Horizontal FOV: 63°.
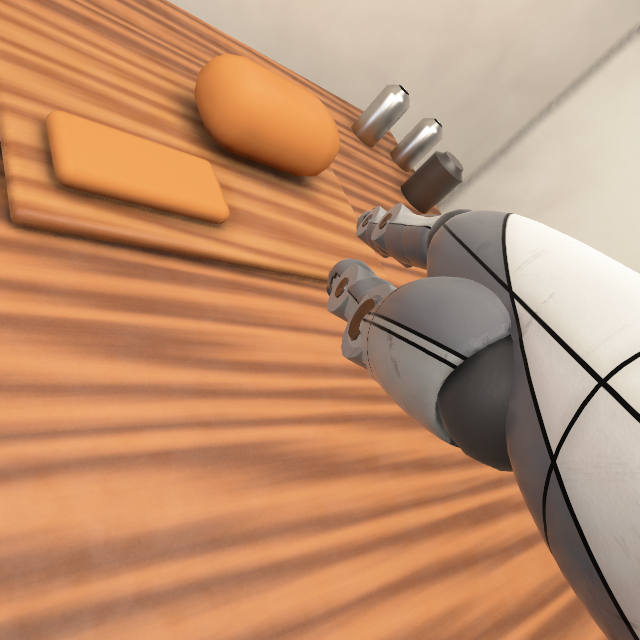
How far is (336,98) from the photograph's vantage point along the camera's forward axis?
1437mm

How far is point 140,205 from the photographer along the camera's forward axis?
0.628 m

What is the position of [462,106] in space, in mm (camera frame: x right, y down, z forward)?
(521, -781, 1910)

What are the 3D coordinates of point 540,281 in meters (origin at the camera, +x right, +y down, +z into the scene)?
(0.037, -0.006, 0.087)

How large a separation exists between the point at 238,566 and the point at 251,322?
11.72 inches

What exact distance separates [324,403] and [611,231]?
1681 millimetres

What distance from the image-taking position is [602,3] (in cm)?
173.4

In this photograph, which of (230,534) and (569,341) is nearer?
(569,341)

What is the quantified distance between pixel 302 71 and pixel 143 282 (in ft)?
3.867

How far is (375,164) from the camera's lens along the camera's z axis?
133.1 cm

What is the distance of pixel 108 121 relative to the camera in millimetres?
682

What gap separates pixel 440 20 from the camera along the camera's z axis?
1560 millimetres

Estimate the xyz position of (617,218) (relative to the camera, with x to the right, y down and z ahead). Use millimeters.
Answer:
(1079, -368, 1895)

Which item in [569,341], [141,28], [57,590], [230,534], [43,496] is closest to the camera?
[569,341]

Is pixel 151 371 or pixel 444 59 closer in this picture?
pixel 151 371

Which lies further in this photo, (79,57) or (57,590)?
(79,57)

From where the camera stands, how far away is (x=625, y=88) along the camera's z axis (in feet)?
6.261

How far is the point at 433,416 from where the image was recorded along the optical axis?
9.2 centimetres

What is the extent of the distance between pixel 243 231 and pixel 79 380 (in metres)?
0.338

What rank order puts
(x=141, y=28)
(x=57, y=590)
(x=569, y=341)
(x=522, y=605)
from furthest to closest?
1. (x=141, y=28)
2. (x=522, y=605)
3. (x=57, y=590)
4. (x=569, y=341)

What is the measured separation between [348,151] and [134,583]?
1071 millimetres

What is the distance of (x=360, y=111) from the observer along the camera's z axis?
151.2 centimetres

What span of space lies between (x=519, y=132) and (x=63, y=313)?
212.7 centimetres
